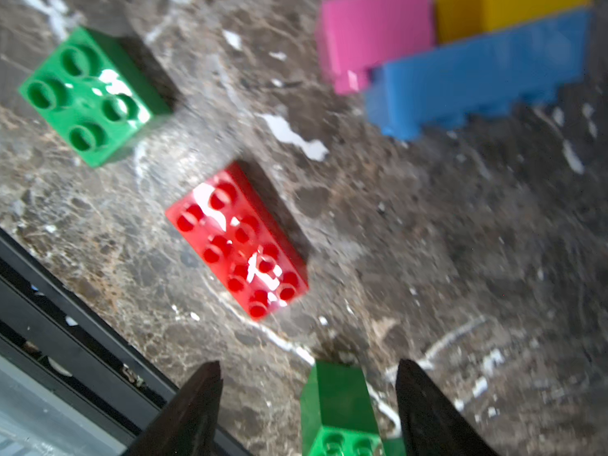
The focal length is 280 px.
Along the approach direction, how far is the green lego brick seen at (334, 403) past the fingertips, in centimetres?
approximately 2.7 cm
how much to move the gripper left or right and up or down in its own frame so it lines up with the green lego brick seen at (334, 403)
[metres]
0.015 m to the right, 0.059 m down
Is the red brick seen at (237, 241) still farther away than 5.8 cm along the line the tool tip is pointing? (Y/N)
N
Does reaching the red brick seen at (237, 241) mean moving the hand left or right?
left
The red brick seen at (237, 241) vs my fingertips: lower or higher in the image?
higher
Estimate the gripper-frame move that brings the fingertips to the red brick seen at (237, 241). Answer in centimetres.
2.9 cm to the left, 2.9 cm up, 3.5 cm forward
